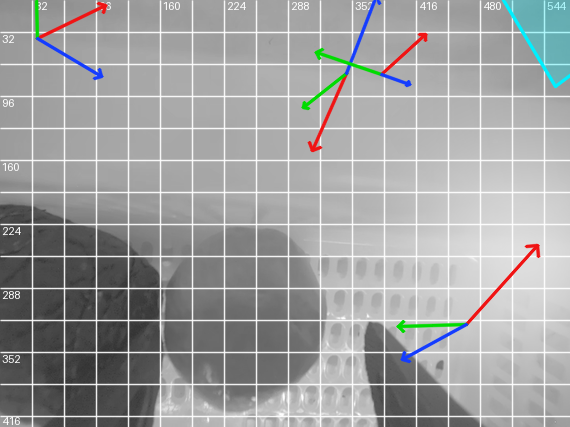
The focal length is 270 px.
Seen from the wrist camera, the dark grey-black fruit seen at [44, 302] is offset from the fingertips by six centimetres left.
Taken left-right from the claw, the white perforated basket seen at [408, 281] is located seven centimetres right.
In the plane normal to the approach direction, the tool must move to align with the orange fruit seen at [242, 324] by one centimetre left and one centimetre up.
